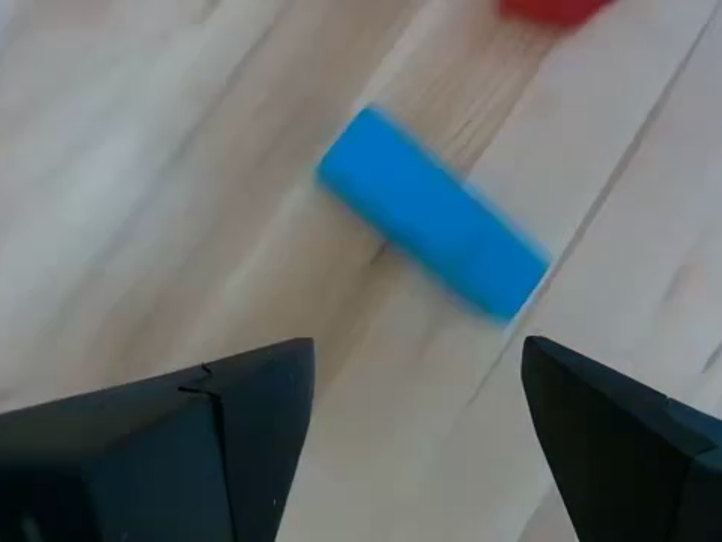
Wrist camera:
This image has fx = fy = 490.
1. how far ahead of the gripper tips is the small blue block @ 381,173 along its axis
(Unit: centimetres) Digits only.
4.6
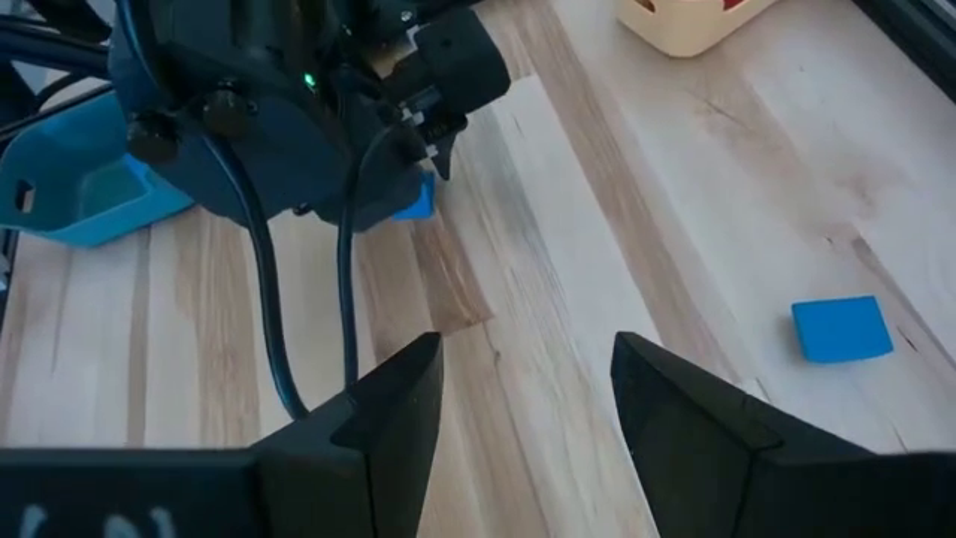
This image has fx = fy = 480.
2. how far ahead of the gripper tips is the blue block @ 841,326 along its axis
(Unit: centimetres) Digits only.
12.8
